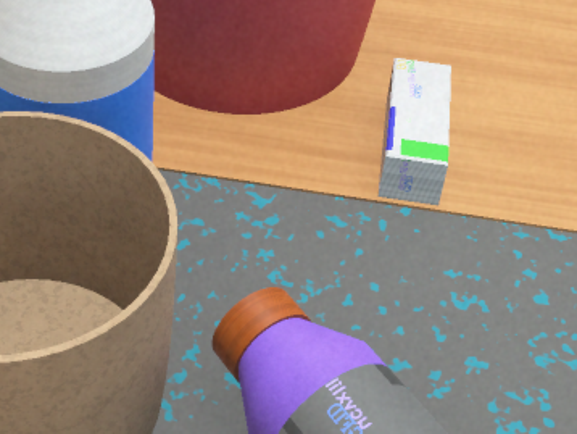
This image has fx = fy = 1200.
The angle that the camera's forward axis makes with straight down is 44 degrees.
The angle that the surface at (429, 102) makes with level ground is 0 degrees.
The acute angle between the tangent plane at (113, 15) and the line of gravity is 32 degrees.
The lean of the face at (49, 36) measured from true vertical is 32 degrees.
